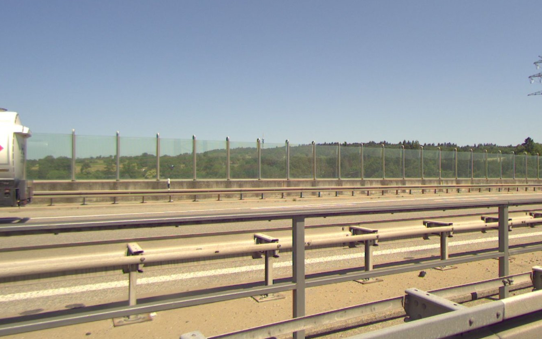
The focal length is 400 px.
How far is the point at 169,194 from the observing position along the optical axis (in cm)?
2288

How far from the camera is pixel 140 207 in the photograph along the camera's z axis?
18004 mm

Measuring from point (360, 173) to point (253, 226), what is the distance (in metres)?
19.0

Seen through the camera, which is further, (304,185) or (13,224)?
(304,185)

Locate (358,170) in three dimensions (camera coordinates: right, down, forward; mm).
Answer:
(6433, 98, 28750)

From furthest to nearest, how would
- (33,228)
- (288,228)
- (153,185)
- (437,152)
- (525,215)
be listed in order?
1. (437,152)
2. (153,185)
3. (33,228)
4. (288,228)
5. (525,215)

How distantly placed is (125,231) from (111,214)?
5.01 metres

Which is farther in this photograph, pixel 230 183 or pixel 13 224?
pixel 230 183

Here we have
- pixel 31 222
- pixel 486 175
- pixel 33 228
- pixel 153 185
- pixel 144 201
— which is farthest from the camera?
pixel 486 175

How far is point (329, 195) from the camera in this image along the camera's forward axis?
2524 cm

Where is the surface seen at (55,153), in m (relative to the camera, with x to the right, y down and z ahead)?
(-6.57, -0.49, 13.01)

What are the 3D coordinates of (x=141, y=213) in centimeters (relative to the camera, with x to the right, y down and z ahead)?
(-468, 153, 1516)

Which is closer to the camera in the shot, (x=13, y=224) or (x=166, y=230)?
(x=166, y=230)

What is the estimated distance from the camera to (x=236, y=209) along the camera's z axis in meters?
15.8

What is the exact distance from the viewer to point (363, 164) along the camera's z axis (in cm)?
2846

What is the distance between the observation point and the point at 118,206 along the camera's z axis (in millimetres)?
18590

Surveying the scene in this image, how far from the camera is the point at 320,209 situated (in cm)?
1581

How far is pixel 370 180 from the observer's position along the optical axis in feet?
94.1

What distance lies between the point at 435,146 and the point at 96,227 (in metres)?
27.8

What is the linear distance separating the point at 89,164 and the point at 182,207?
651 centimetres

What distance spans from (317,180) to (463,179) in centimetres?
1489

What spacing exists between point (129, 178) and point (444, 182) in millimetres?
22671

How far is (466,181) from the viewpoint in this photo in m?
31.4
